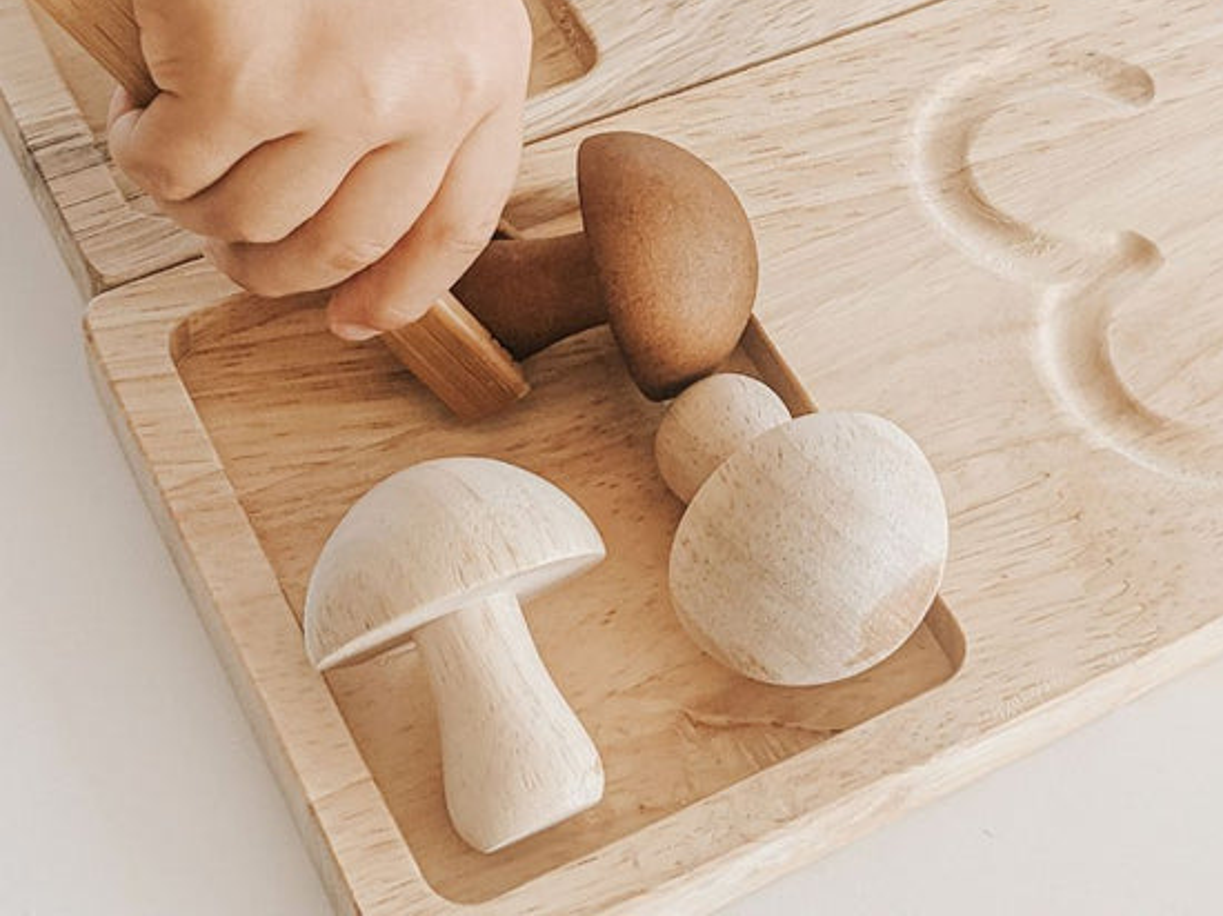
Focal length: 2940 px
How far is point 612,287 from where the picture was taken? No need to be exact.
16 inches
Please compute the straight-line distance between the wooden mushroom toy at 465,630 and the brown wooden mushroom at 630,265. No need to be exact.
2 inches
Judge whether the wooden mushroom toy at 465,630 lies more than 20 inches away from the camera. True or false?
False
Estimate how far from the lens the brown wooden mushroom at 630,265 is. No need to be exact.
16 inches
Depth of point 5,207 from the viewer? No need to be exact.
18 inches
Camera distance of point 812,287? No need to be exact.
17 inches
